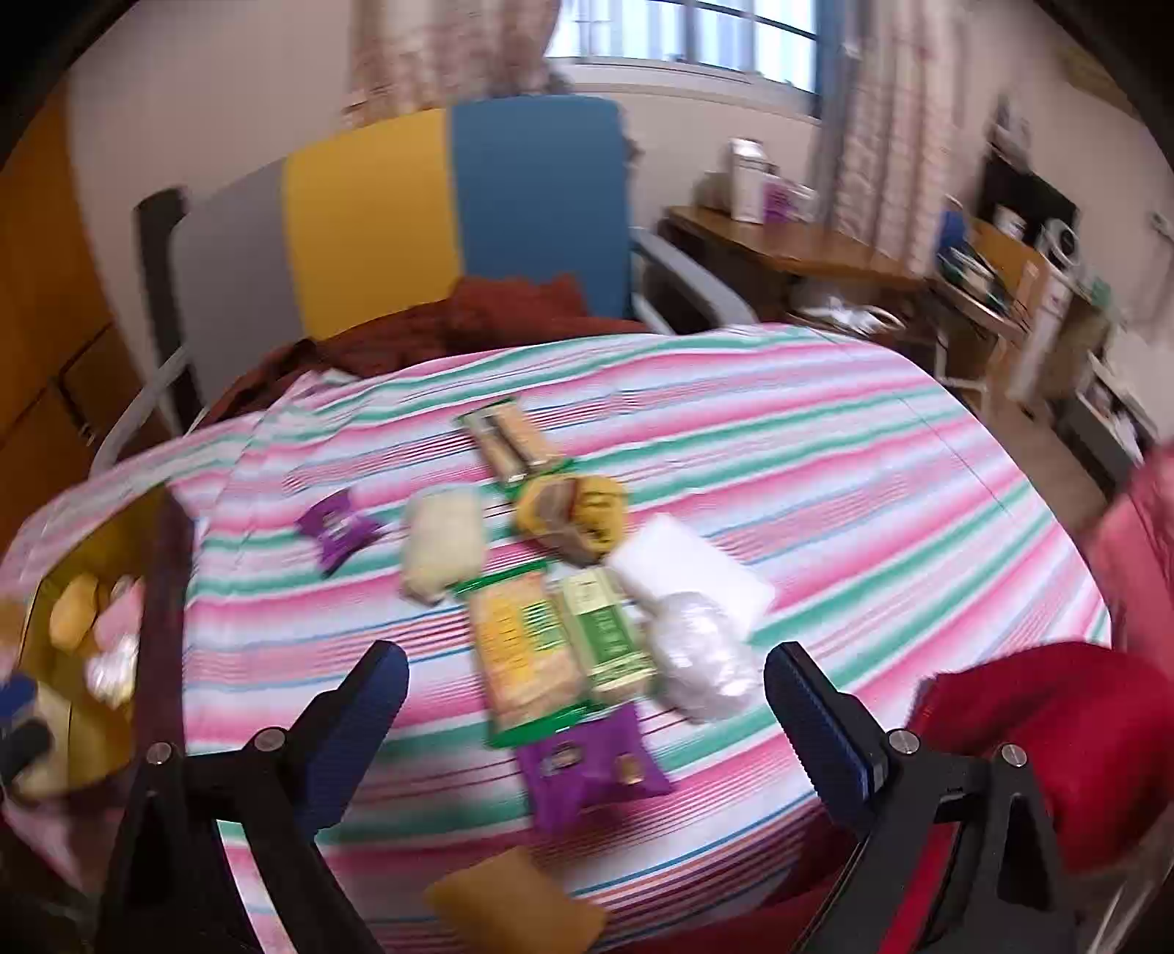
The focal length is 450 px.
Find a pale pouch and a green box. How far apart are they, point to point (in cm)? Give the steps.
Pale pouch: pixel (445, 544), depth ≈ 28.6 cm
Green box: pixel (606, 635), depth ≈ 24.2 cm
Difference across the image ≈ 11.3 cm
Depth difference = 28.6 − 24.2 = 4.4 cm
Straight-line distance = √(difference across the image² + depth difference²) = √(11.3² + 4.4²) = 12.1 cm
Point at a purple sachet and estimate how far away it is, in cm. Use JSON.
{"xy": [338, 530], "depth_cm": 30.3}
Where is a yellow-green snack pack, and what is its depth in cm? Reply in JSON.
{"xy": [525, 654], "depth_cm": 23.9}
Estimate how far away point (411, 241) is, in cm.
76.4
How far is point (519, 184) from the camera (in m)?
0.770
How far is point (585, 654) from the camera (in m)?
0.235
